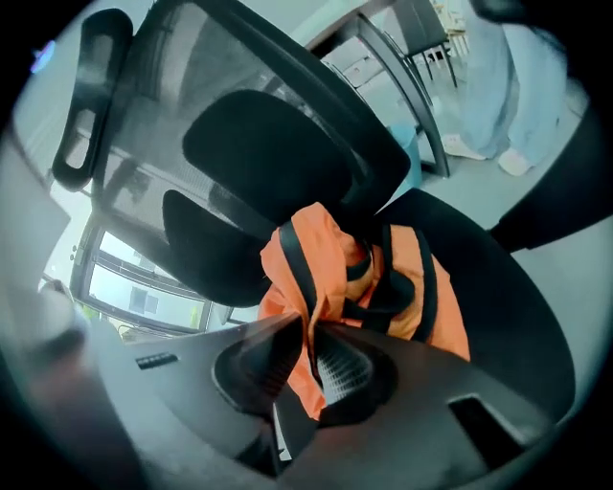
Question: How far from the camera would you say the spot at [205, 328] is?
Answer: 246.8 cm.

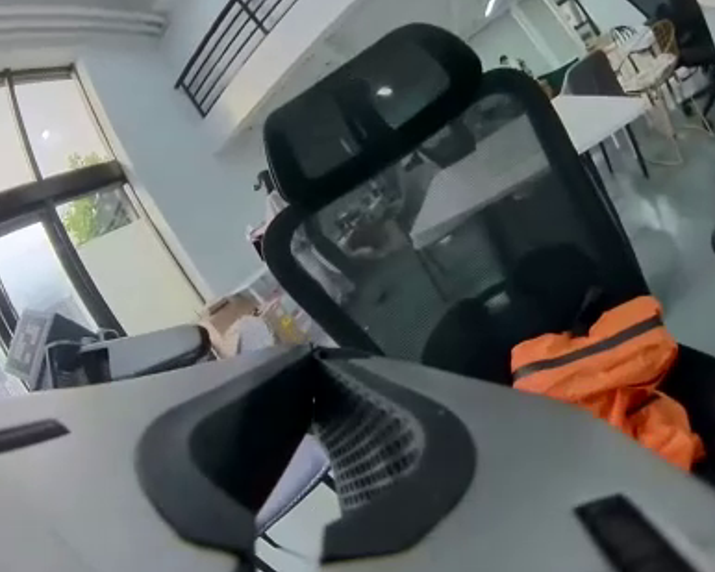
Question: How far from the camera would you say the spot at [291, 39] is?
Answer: 197.2 cm.

